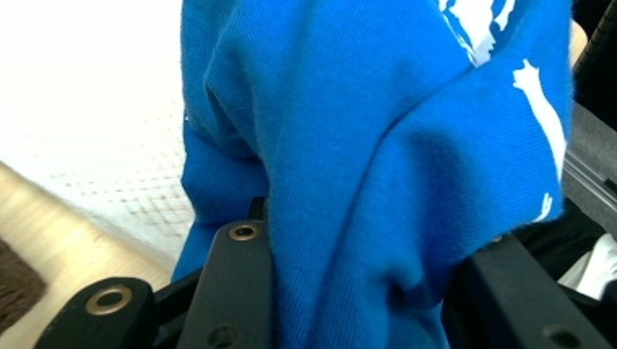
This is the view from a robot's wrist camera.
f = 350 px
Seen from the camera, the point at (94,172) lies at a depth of 220 millimeters.
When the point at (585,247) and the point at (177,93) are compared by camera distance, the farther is the point at (585,247).
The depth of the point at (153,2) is 281 millimeters.
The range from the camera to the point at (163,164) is 230 millimeters.
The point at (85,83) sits 241 millimeters from the camera.
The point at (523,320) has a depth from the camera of 50 millimeters.
